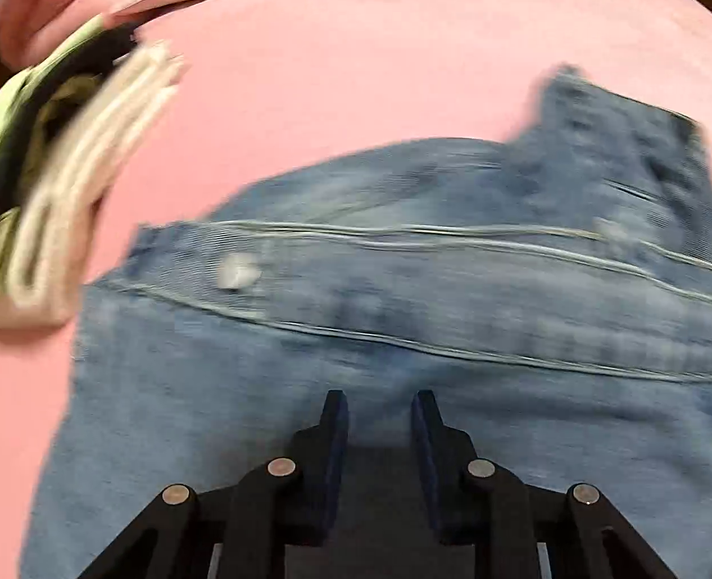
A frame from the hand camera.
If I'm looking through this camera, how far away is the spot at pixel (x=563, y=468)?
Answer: 3.4 in
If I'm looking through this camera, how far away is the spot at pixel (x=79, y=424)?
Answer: 4.8 in
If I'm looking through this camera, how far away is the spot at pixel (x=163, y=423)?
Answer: 4.7 in
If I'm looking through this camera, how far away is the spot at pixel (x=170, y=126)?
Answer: 6.6 in
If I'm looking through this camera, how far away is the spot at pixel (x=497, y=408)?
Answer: 3.8 in
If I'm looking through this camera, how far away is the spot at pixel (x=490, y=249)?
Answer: 4.3 in
